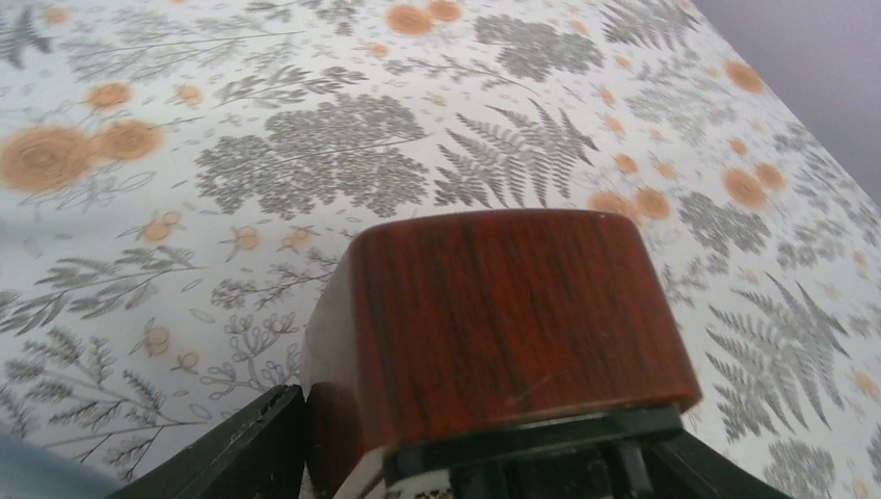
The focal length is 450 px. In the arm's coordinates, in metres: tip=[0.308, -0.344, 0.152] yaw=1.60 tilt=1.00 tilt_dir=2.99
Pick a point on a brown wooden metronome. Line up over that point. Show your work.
Brown wooden metronome: at (500, 384)
Spot straight below the gripper: (451, 411)
Error right in the image ≈ -0.005 m, ignoring height (the point only appears right of the landing spot because of the viewpoint)
Error up in the image ≈ -0.005 m, ignoring height (the point only appears above the landing spot because of the viewpoint)
Image right, in the arm's axes = (cos(yaw), sin(yaw)) = (cos(1.60), sin(1.60)) = (-0.029, 1.000)
Image up, in the arm's axes = (-sin(yaw), cos(yaw)) = (-1.000, -0.029)
Move = error right * image right + error up * image up = -0.005 * (-0.029, 1.000) + (-0.005) * (-1.000, -0.029) = (0.005, -0.005) m
Target = tip + move = (0.308, -0.344) + (0.005, -0.005) = (0.313, -0.349) m
Length of the move = sqrt(0.005^2 + (-0.005)^2) = 0.007 m
Already lined up (within 0.02 m)? 0.007 < 0.02, so yes
